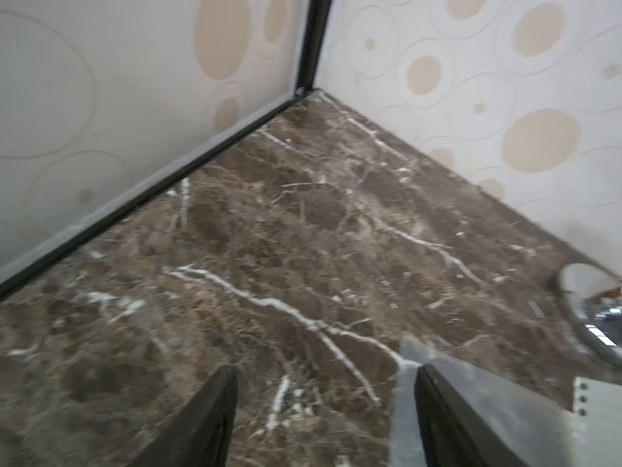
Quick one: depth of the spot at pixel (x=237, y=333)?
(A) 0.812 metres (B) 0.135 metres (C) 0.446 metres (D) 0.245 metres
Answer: D
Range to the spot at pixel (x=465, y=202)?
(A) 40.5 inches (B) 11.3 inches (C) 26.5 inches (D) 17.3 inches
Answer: D
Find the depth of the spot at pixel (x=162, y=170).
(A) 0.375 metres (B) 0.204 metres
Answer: A
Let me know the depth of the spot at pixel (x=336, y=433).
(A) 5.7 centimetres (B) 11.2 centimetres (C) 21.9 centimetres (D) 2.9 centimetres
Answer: C
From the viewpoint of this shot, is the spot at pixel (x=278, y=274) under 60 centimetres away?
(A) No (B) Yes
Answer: B
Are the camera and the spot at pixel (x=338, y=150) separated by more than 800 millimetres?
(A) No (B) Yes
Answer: A
